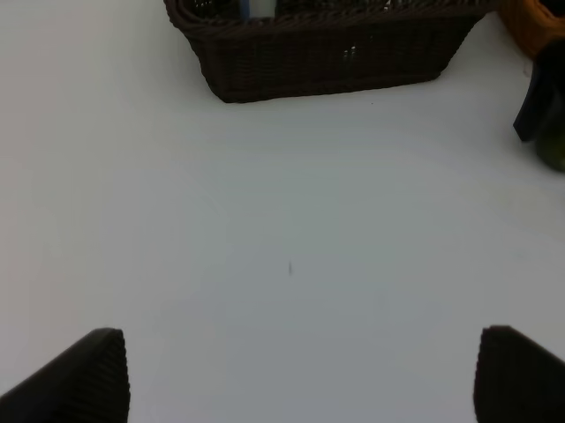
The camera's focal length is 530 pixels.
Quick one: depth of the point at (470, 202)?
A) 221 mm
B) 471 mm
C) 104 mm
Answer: B
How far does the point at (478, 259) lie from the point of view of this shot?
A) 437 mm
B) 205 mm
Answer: A
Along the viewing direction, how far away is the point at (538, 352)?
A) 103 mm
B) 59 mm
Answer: A
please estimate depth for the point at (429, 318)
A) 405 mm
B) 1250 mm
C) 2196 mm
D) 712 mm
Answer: A
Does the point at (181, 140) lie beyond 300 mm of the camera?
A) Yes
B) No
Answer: A
